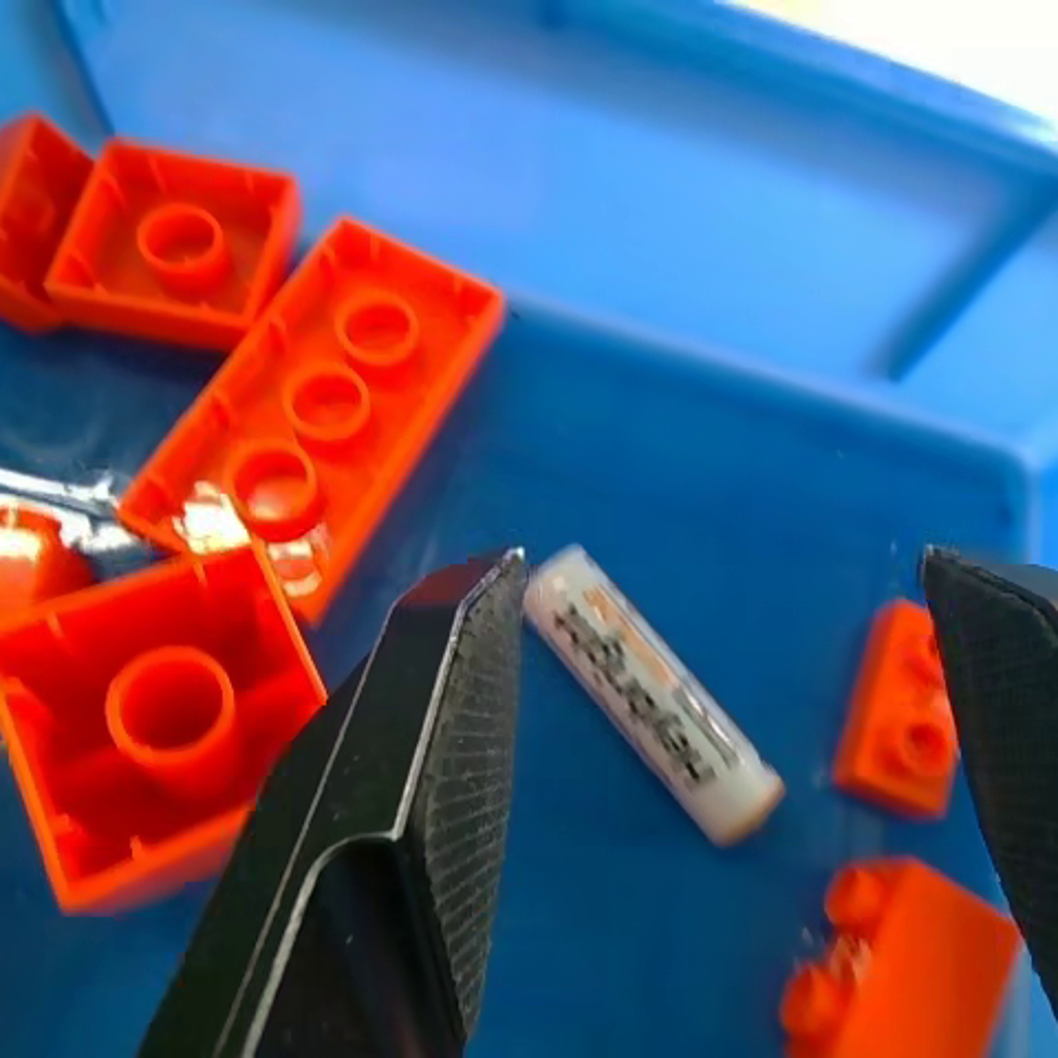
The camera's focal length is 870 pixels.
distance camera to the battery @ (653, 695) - 129 millimeters.
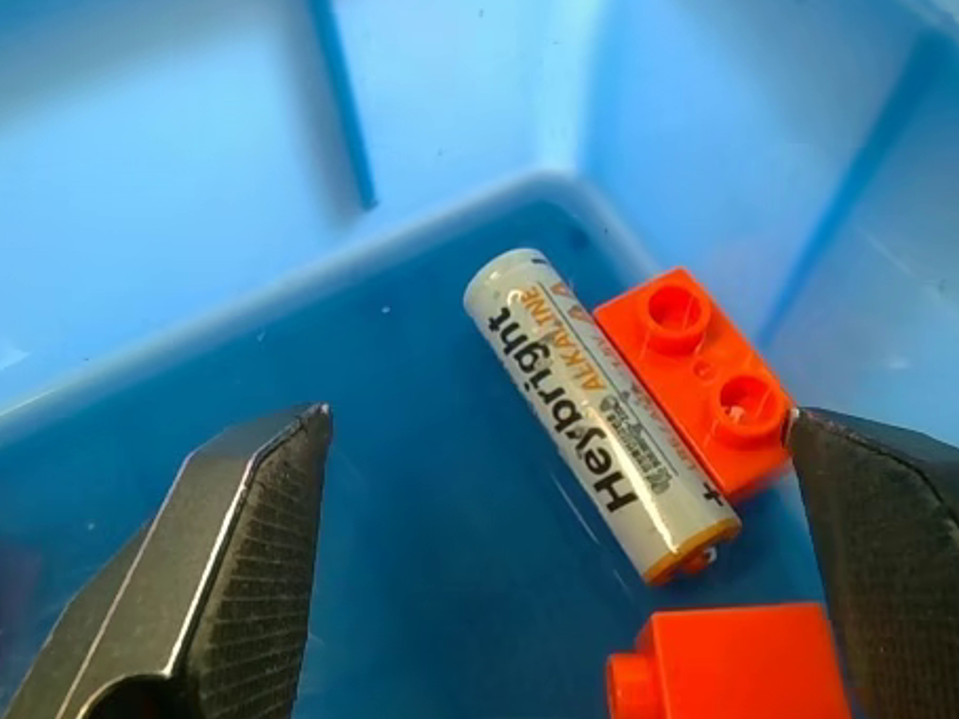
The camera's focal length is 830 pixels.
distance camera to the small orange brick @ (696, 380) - 115 millimeters.
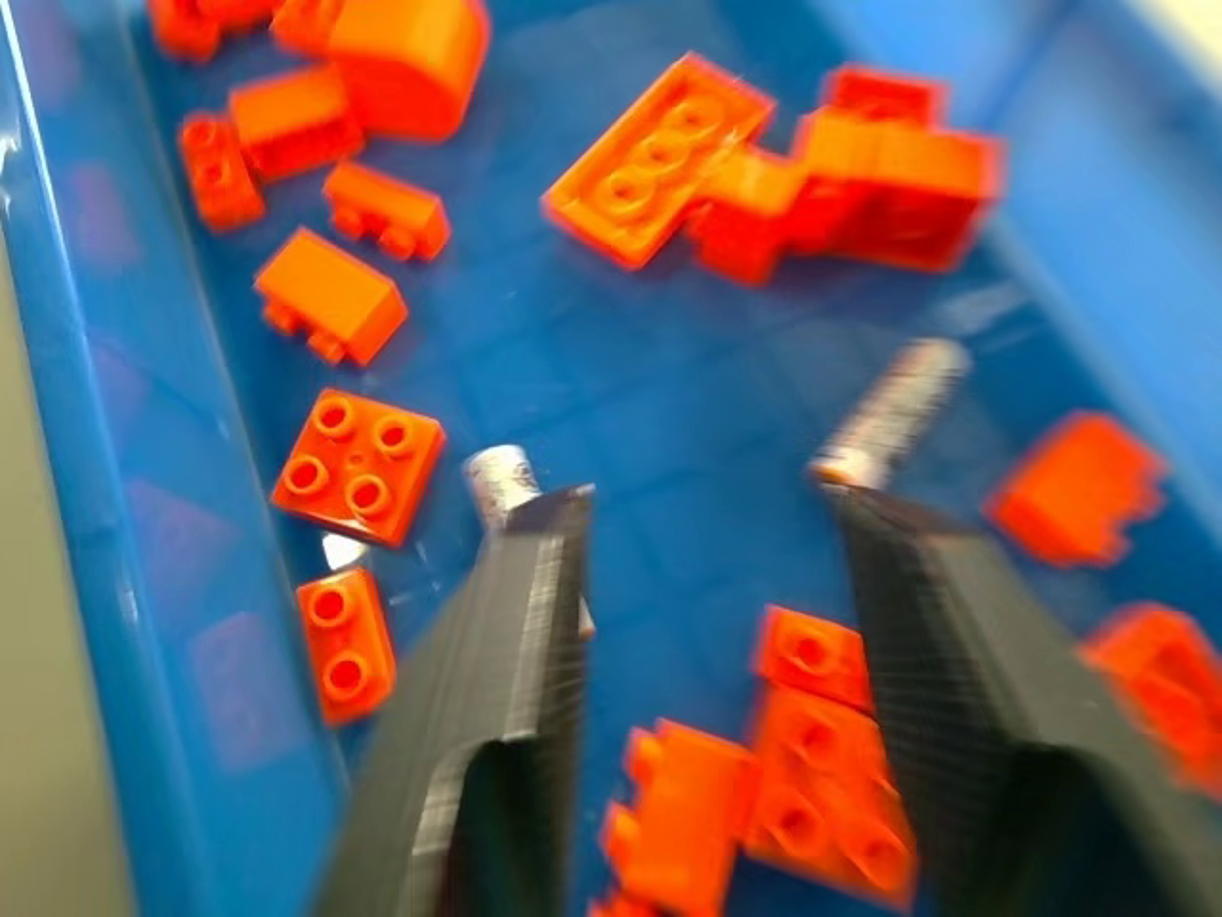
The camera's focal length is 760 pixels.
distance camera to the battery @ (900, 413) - 171 millimeters.
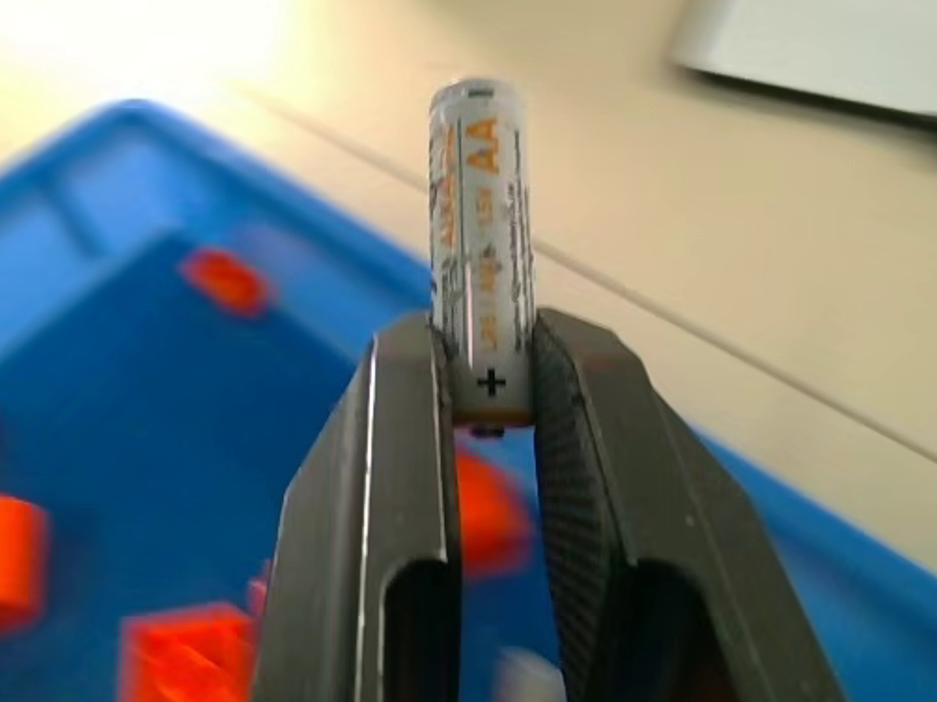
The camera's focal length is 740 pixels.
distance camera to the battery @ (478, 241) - 100 millimeters.
